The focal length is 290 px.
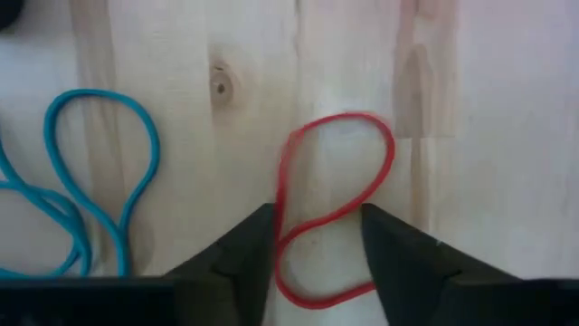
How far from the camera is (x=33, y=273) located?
0.302ft

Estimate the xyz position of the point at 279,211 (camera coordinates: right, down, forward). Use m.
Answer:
(-0.004, 0.015, 0.093)

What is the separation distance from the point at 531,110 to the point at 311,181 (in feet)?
0.241

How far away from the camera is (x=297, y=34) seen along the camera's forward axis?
84mm

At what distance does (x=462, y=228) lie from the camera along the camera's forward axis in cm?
9.8

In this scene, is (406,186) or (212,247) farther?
(406,186)

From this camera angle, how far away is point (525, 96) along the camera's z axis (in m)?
0.091

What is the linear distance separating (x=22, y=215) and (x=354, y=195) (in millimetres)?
103

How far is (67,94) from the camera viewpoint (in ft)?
0.271

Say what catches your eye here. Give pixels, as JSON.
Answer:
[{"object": "blue band", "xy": [86, 181]}, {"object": "red rubber band", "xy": [334, 207]}]

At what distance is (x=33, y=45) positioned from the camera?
0.264 ft

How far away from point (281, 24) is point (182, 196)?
0.194 ft

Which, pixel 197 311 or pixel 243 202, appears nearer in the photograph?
pixel 197 311

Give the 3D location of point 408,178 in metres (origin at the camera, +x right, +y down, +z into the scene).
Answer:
(0.037, 0.004, 0.094)

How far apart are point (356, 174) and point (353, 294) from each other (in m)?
0.042

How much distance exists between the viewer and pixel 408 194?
0.311 ft

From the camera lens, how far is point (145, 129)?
0.086 m
